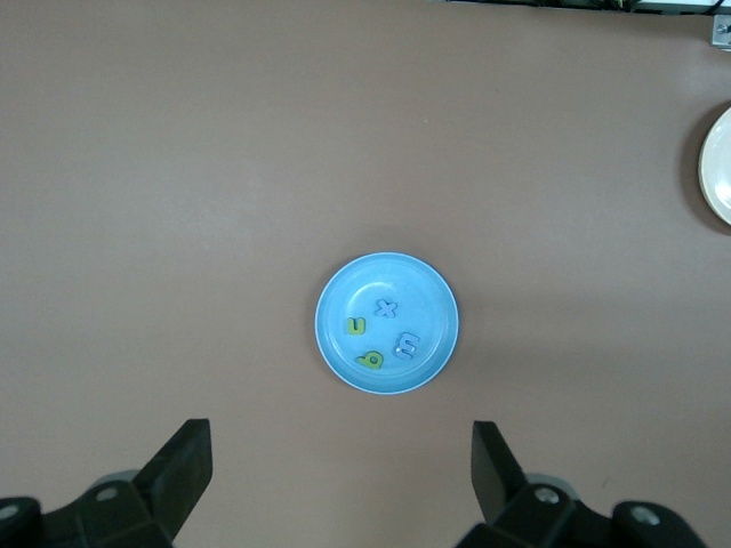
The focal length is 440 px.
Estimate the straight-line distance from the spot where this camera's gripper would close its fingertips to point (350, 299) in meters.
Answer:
0.471

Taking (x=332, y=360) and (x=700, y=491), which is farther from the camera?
(x=700, y=491)

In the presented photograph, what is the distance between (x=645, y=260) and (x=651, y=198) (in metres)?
0.092

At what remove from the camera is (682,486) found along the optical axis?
669 mm

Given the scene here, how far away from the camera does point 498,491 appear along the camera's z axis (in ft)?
0.388

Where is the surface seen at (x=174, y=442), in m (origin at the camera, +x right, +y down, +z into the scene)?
(-0.058, 0.049, 0.131)

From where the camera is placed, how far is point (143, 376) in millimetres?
639

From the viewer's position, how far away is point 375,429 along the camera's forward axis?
2.139ft

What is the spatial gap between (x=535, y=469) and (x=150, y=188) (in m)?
0.697

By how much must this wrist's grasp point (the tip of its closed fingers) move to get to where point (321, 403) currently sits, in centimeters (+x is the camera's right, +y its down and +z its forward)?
(-5.9, 12.0, 48.3)

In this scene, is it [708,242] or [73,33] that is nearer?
[73,33]

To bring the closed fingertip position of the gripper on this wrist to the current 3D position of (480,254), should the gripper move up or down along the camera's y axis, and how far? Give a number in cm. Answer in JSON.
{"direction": "up", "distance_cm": 9.8}

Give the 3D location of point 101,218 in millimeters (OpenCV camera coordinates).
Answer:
(-381, -86, 624)

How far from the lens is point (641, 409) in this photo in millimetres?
660

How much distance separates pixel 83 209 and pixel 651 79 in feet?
2.731

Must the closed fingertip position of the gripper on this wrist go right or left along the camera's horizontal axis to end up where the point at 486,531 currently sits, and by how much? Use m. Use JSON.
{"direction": "right", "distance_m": 0.033}

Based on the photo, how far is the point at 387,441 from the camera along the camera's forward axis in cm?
65.3

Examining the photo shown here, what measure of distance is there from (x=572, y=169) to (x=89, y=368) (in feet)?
2.481

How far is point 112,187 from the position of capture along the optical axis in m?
0.622

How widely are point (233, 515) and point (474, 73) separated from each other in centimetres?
73.5

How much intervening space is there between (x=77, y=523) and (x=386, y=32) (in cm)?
66.3

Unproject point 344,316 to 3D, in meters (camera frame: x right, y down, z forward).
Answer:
(-0.035, 0.054, 0.635)

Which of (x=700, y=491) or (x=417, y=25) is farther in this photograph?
(x=700, y=491)

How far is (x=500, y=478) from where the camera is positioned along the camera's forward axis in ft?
0.382

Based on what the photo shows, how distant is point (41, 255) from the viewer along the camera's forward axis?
62.5cm
